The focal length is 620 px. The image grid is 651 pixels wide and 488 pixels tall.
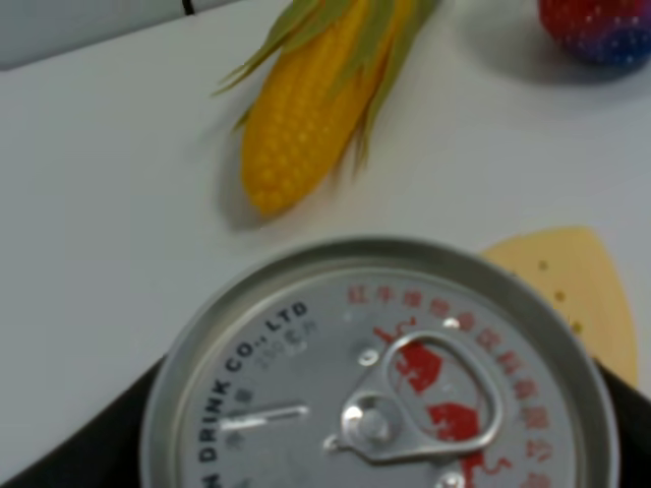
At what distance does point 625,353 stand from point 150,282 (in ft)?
0.480

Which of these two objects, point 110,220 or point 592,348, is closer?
point 592,348

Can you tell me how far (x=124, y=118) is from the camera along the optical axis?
0.877ft

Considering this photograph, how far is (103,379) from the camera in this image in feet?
0.610

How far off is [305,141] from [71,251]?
0.092m

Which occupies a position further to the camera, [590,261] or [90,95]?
[90,95]

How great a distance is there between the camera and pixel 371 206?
219mm

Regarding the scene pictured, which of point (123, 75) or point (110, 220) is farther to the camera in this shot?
point (123, 75)

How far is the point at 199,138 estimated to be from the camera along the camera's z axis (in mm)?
254

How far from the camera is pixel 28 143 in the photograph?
0.863 ft

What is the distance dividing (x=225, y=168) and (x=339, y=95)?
5.5 cm

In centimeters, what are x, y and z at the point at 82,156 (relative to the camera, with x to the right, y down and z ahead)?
(-9.8, -3.4, 25.4)

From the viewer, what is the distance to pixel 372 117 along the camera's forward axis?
240mm

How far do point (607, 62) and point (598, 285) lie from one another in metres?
0.106

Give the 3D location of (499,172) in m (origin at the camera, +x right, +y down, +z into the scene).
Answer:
(0.063, -0.024, 0.224)

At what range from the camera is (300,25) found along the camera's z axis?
8.76 inches

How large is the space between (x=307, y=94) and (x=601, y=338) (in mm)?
118

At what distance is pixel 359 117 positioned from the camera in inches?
9.32

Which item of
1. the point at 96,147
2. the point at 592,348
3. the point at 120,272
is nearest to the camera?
the point at 592,348

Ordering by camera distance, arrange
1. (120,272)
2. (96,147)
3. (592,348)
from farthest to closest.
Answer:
(96,147) > (120,272) > (592,348)

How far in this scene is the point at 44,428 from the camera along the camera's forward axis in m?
0.178

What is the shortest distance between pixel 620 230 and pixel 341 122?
9.8 centimetres

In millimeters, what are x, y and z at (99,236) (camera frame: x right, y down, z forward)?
(-81, -1, 224)
